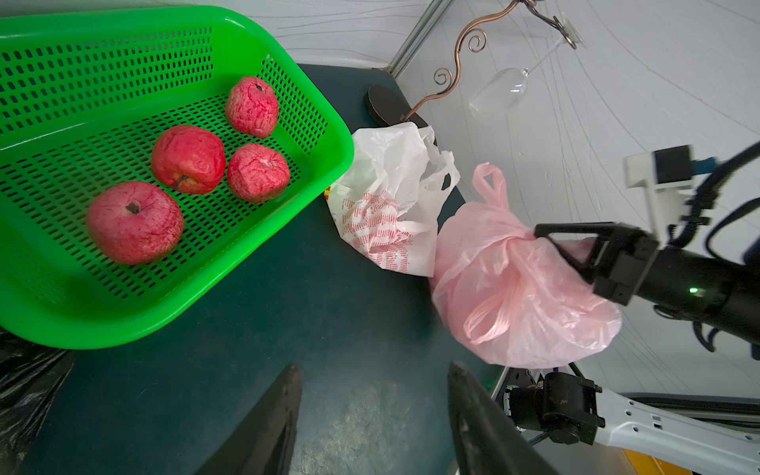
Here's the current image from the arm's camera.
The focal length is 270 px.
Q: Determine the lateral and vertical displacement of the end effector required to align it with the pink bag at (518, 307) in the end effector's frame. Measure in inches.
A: right: 6.5 in, down: 5.0 in
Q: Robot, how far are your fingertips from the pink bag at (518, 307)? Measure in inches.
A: 10.7 in
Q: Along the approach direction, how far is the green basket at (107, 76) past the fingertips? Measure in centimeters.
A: 26.5 cm
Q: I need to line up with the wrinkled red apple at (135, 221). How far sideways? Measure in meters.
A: left: 0.216 m
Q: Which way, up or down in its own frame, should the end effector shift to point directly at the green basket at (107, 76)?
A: up
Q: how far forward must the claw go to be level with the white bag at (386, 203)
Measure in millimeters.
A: 335 mm
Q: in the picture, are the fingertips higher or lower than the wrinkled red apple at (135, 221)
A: lower
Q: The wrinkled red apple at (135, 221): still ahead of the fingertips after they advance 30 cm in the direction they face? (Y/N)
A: N
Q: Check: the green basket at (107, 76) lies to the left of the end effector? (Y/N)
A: Y
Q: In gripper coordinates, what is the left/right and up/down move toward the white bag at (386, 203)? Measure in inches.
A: right: 0.6 in, down: 2.7 in
